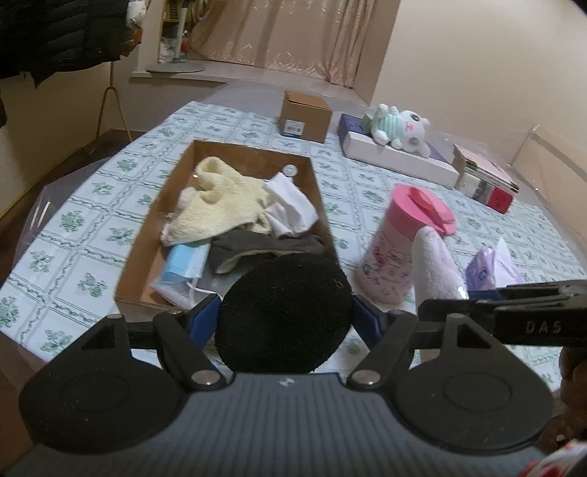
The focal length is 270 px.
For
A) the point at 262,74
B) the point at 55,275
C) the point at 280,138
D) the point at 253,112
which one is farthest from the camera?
the point at 262,74

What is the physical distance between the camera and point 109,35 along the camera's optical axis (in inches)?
23.29

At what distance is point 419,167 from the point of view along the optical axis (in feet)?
2.261

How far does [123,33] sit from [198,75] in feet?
2.359

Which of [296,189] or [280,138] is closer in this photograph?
[296,189]

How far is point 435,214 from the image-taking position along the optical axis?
270mm

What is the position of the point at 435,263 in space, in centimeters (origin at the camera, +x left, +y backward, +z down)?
(-10.7, -17.5, 2.2)

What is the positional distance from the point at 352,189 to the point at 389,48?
1.199m

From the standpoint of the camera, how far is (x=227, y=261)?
29.1 cm

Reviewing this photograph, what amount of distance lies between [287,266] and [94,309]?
24.2 centimetres

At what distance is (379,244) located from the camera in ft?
1.071

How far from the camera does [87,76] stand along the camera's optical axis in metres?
0.985

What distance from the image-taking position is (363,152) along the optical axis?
0.685m

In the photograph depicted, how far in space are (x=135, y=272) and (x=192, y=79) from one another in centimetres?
150.8

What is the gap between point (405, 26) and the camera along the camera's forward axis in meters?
1.091

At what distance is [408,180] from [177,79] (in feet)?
4.645

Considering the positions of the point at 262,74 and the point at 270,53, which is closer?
the point at 262,74

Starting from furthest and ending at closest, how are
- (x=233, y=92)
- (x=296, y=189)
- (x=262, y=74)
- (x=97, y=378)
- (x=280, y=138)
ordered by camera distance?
(x=262, y=74) > (x=233, y=92) > (x=280, y=138) > (x=296, y=189) > (x=97, y=378)

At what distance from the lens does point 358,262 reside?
0.394 meters

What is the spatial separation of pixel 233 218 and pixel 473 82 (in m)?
1.768

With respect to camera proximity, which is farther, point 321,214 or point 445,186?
point 445,186

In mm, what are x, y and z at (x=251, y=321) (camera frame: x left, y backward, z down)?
(18, -134, 46)

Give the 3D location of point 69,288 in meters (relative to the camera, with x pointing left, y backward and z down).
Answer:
(0.257, -0.244, 0.067)
